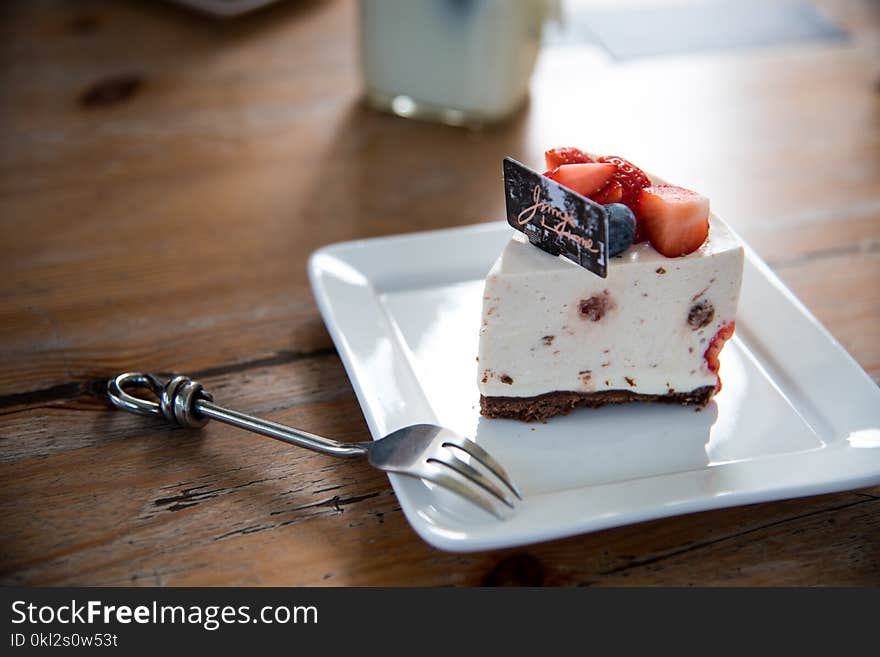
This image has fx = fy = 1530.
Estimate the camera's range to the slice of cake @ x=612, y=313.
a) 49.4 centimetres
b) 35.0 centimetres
a) 49.4 centimetres
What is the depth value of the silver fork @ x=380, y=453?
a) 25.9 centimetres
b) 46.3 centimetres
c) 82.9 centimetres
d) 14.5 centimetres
b) 46.3 centimetres
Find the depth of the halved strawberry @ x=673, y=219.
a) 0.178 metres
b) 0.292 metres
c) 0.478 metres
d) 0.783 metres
c) 0.478 metres
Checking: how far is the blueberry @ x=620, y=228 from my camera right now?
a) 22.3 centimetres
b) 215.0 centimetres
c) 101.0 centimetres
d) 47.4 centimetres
d) 47.4 centimetres
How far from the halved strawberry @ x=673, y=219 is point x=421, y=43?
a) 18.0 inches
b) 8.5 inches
b) 8.5 inches
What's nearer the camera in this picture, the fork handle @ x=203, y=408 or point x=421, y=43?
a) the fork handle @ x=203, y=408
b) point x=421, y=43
a) the fork handle @ x=203, y=408
